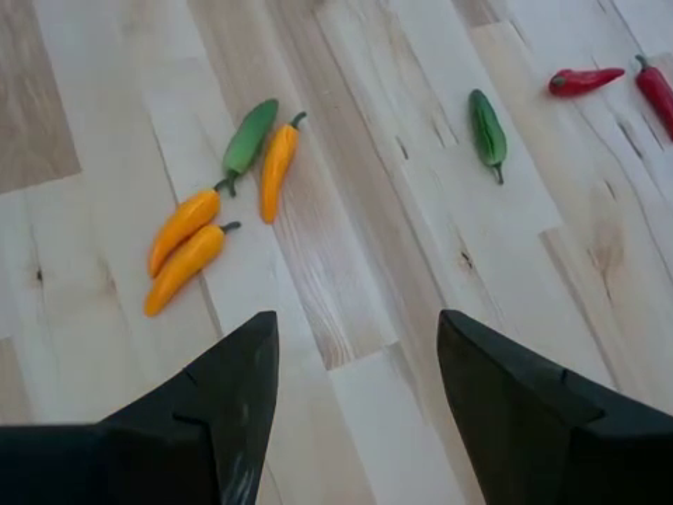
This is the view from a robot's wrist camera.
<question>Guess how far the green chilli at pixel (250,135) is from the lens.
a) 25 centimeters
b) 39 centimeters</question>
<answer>a) 25 centimeters</answer>
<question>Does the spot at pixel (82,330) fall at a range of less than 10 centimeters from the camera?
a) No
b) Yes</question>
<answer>a) No</answer>
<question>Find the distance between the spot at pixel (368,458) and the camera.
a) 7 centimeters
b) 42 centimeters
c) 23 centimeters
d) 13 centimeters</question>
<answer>c) 23 centimeters</answer>
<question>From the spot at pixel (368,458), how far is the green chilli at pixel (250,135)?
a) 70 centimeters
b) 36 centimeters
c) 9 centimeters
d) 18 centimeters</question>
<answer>d) 18 centimeters</answer>
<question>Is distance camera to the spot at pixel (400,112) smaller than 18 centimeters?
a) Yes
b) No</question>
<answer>b) No</answer>
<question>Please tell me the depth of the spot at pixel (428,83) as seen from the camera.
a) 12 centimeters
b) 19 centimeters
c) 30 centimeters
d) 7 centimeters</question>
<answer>c) 30 centimeters</answer>
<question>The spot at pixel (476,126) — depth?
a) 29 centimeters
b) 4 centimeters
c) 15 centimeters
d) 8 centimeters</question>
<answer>a) 29 centimeters</answer>
